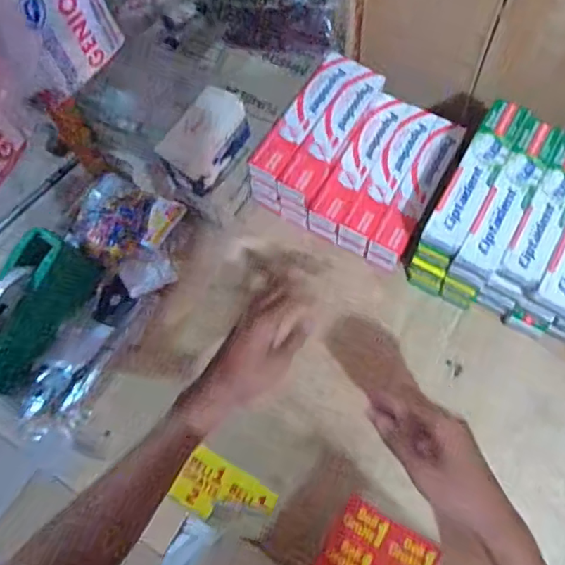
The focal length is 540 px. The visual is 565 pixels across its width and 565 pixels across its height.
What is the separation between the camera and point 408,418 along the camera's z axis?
1.671ft

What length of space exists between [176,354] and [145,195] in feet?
0.732

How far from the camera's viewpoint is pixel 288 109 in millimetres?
714

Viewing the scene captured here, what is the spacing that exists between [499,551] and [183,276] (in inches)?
19.54

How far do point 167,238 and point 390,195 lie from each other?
0.311 m

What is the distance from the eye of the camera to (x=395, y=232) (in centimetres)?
68.1

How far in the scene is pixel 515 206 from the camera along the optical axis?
60.6 centimetres

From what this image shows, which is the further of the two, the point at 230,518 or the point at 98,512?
the point at 230,518

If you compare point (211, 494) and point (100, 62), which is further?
point (211, 494)

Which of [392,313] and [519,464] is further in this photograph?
[392,313]

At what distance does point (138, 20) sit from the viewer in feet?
2.407

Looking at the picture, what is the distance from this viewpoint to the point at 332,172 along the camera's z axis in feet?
2.343

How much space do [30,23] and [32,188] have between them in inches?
51.04

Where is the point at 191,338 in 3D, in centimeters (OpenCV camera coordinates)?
(-12.1, 7.2, 74.6)

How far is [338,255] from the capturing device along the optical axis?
0.764 m

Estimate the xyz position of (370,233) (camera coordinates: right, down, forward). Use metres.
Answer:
(0.116, -0.065, 0.688)

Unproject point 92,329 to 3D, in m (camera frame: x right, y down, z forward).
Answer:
(-0.243, 0.058, 0.728)

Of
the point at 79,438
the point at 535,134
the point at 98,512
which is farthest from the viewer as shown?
the point at 79,438

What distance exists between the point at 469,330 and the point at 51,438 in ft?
1.799

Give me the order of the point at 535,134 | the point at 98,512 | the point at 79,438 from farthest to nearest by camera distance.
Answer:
the point at 79,438 > the point at 535,134 > the point at 98,512

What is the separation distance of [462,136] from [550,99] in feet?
0.497

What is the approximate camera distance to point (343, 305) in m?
0.739

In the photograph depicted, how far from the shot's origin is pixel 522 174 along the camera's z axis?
0.617m
